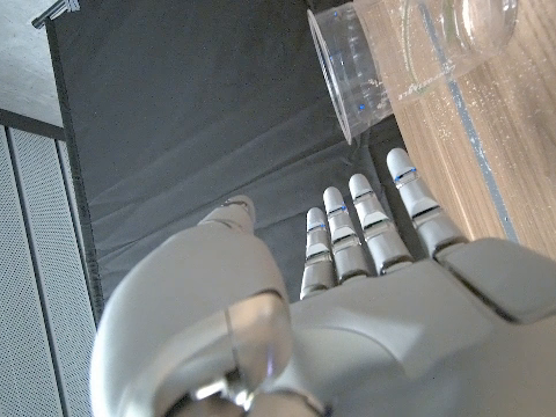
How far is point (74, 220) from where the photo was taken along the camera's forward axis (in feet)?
4.903

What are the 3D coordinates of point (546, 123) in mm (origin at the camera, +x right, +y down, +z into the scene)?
(178, -52, 152)

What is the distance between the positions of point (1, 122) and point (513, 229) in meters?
1.945

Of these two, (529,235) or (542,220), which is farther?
(529,235)

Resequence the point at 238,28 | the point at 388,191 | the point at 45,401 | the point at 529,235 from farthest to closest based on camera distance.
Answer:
the point at 45,401, the point at 238,28, the point at 388,191, the point at 529,235

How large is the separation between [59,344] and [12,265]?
36.7cm

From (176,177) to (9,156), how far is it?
1.198 meters

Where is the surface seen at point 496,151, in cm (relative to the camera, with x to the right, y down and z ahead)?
(19.8, -4.8, 21.2)

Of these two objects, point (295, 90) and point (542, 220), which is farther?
point (295, 90)

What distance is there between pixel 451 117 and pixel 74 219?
1756 mm

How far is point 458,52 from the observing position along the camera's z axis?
0.565 ft

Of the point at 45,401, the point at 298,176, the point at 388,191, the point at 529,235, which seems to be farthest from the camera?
the point at 45,401

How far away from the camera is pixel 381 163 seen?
0.523m

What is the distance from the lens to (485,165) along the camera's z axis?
23.5 centimetres

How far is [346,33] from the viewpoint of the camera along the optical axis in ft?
0.548

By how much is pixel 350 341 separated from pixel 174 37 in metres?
0.874

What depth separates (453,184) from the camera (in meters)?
0.326

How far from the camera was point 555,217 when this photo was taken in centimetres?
16.6

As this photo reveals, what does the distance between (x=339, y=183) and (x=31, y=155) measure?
1.633 m

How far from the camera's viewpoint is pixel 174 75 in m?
0.732

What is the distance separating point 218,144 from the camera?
66.1 cm

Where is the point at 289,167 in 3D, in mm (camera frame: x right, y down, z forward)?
(28, -86, 591)
